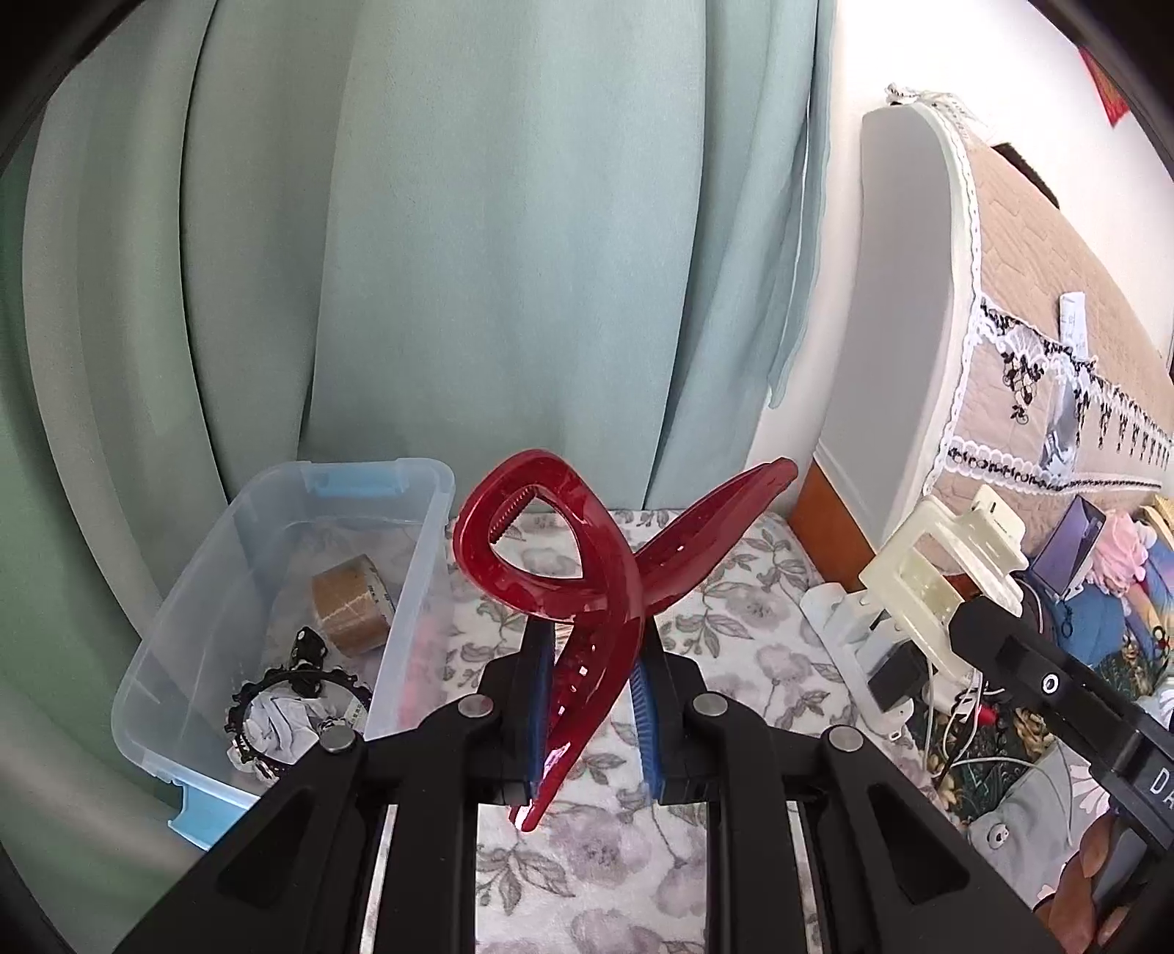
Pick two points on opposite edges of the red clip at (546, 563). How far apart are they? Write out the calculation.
Real span ≈ 4.9 cm
Edges: (465, 503), (640, 633)
Apparent span = √((640 - 465)² + (633 - 503)²) = 218 px
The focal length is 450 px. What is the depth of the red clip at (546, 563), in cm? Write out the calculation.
Distance = focal length × real span / apparent span = 450 × 4.9 / 218 = 10.1 cm
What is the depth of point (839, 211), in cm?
36.1
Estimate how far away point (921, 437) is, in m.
0.334
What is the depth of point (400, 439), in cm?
43.0
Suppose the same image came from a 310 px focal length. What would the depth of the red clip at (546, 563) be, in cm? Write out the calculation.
Distance = focal length × real span / apparent span = 310 × 4.9 / 218 = 7.0 cm
